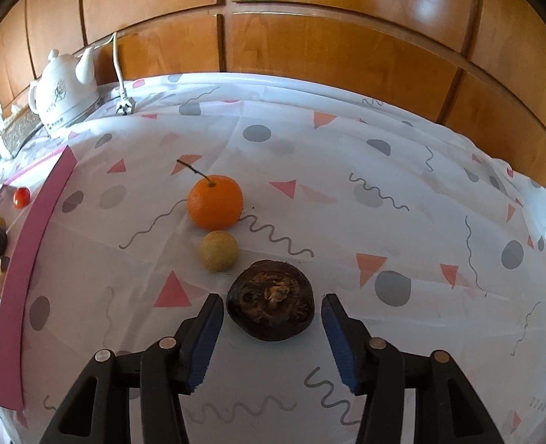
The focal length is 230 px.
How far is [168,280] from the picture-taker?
13.5 centimetres

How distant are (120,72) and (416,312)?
0.461 meters

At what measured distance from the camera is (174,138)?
234 millimetres

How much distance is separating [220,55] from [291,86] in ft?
0.460

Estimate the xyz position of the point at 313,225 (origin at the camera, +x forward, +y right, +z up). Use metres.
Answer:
(0.172, 0.031, -0.002)

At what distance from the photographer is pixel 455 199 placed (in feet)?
0.607

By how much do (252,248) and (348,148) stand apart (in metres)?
0.154

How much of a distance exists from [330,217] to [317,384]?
12.1 cm

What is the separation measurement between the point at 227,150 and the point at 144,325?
0.175 m

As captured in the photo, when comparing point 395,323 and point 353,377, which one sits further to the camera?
point 395,323

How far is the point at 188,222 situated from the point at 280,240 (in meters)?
0.070

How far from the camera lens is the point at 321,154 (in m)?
0.227

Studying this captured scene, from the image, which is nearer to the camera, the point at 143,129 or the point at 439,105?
the point at 143,129

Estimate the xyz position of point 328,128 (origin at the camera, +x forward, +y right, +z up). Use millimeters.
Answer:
(231, 60, 102)

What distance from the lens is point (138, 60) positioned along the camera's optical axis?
0.321 m

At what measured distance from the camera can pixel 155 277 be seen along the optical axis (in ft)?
0.444

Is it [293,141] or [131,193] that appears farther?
[293,141]

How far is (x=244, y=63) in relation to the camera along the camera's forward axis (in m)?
0.316

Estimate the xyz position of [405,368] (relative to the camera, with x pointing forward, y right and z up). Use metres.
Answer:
(0.061, 0.049, -0.052)

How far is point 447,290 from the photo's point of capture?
139 mm

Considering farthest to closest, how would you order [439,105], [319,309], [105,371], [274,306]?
1. [439,105]
2. [319,309]
3. [274,306]
4. [105,371]

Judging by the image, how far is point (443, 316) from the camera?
4.93 inches

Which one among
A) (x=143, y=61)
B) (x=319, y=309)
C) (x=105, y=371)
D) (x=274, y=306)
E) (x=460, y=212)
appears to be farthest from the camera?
(x=143, y=61)
